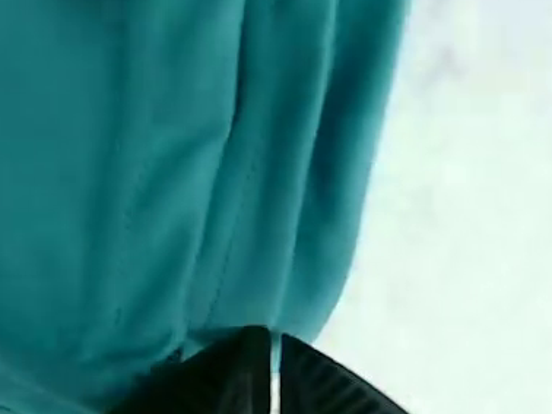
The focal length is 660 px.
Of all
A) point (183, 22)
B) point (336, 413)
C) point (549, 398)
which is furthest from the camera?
point (549, 398)

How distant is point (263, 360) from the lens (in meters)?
0.13

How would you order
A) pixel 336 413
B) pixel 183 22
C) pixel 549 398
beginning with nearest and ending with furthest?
pixel 336 413 → pixel 183 22 → pixel 549 398

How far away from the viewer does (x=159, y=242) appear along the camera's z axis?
0.456 ft

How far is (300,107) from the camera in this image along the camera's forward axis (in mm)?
132

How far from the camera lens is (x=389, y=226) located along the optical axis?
0.474 ft

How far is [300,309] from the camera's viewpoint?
0.482 feet

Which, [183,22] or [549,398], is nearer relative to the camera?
[183,22]

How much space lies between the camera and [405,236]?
0.476ft

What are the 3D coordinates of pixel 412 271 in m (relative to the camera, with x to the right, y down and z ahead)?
(0.031, 0.015, 0.147)

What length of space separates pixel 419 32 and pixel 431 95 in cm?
1.3

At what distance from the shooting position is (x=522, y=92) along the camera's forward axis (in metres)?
0.13

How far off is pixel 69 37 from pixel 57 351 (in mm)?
68

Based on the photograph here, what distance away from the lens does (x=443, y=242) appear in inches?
5.71

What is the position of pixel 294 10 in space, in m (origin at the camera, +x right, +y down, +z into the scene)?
(0.004, -0.037, 0.127)

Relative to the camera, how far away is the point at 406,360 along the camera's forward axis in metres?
0.15

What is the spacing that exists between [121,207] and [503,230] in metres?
0.08

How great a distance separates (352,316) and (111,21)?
81 mm

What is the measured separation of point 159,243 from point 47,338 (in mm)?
36

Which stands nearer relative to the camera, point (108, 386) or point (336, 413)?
point (336, 413)

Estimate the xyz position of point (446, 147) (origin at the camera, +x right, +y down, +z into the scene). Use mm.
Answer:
(36, -13, 139)
